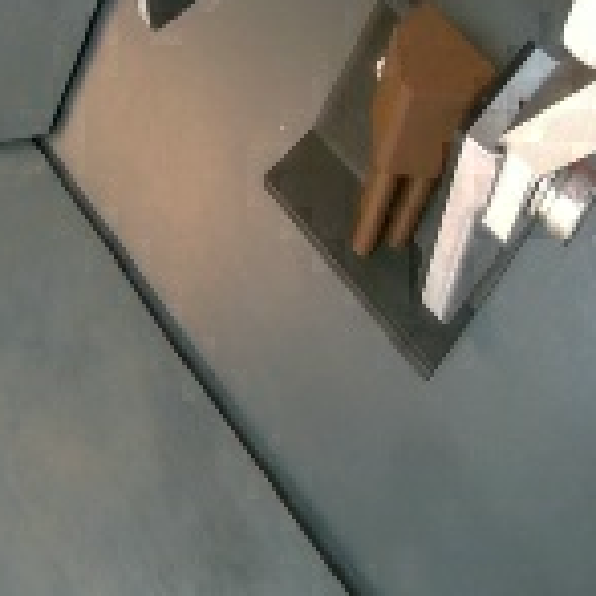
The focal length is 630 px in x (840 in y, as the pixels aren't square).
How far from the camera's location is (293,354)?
1.297 ft

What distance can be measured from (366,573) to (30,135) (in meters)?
0.33

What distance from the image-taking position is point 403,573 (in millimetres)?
381

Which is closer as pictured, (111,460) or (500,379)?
(500,379)

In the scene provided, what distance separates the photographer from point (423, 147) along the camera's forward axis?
0.889 ft

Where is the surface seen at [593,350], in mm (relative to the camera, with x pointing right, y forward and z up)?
(145, 319, -19)

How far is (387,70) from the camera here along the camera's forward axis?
0.27 meters

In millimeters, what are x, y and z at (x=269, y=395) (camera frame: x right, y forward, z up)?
(-18, 407, -46)

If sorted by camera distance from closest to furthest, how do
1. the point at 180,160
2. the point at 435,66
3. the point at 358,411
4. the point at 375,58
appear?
the point at 435,66, the point at 375,58, the point at 358,411, the point at 180,160

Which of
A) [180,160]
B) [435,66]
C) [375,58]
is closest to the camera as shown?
[435,66]

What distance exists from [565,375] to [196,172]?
0.24 metres

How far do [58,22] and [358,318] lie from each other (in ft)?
0.84

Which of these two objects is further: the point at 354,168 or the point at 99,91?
the point at 99,91

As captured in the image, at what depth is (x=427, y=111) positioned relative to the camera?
0.836 feet

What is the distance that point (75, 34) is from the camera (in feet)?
1.40

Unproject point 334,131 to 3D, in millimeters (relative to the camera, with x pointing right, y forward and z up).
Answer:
(20, 357, 71)

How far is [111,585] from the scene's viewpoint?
0.38m

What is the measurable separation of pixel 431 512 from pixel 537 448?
66 mm

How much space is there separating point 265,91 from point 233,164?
41 millimetres

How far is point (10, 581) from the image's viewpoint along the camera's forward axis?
1.226 ft

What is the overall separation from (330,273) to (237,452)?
4.19 inches

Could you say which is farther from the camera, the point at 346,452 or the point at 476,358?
the point at 346,452

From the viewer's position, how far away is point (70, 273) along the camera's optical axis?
436 mm
